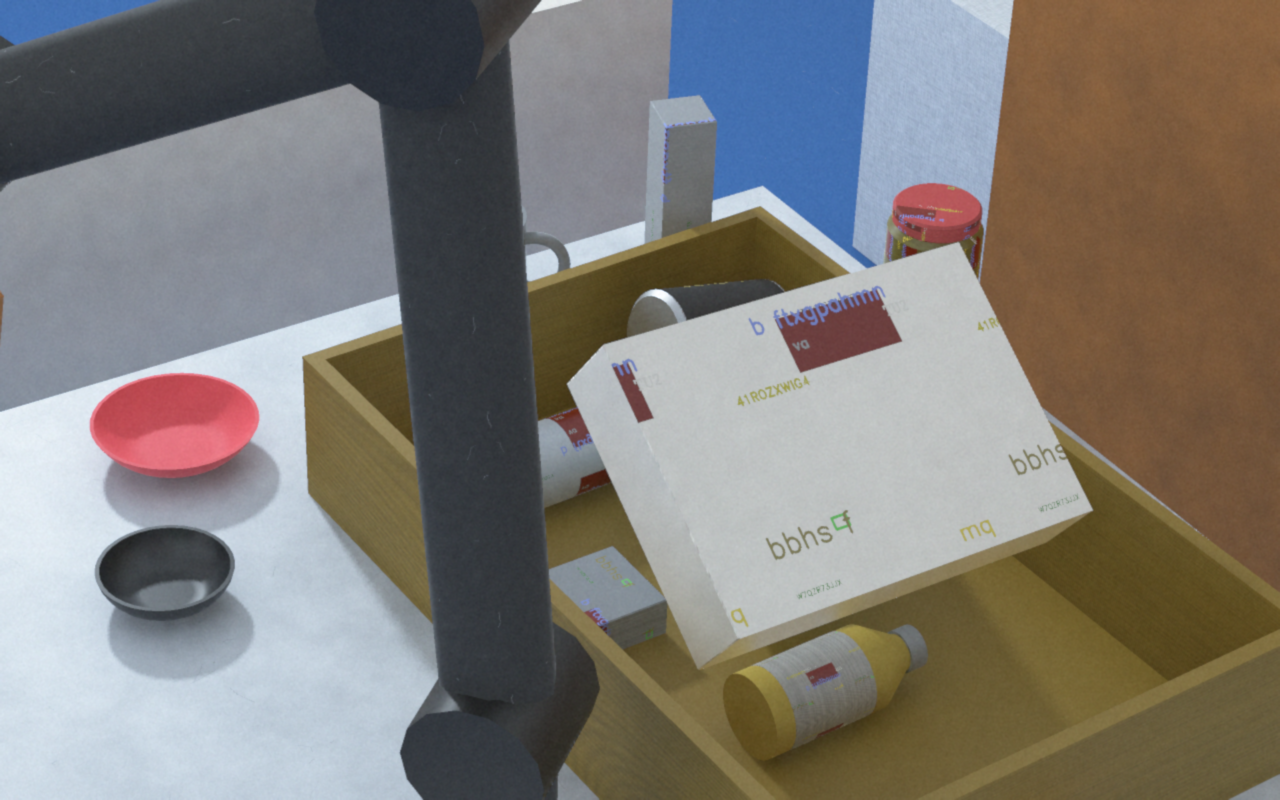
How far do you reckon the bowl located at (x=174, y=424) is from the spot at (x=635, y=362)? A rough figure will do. Approx. 0.5 m
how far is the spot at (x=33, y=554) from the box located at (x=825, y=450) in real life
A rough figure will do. Approx. 0.6 m
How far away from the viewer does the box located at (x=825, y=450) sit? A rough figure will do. Approx. 1.8 m
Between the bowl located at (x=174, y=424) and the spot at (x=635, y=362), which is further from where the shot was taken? The bowl located at (x=174, y=424)
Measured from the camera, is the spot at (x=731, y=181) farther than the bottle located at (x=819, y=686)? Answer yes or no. Yes
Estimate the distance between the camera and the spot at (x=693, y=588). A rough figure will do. Approx. 1.8 m
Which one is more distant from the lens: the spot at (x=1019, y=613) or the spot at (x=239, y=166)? The spot at (x=239, y=166)
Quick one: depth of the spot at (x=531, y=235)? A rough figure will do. Approx. 2.2 m
